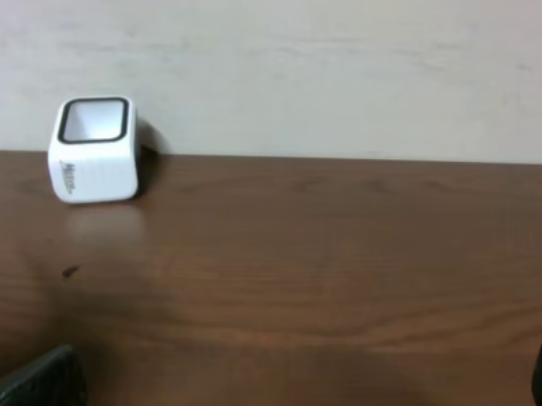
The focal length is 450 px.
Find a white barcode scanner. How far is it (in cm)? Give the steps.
Location: (93, 141)
Edges: (48, 149), (137, 149)
Size in pixels = 137 − 48 = 89 px
True size ≈ 9.0 cm
Depth = focal length × true size / size in pixels = 450 × 9.0 / 89 = 45.5 cm
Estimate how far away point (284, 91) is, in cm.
56.9
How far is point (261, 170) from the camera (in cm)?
57.4
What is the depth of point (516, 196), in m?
0.523
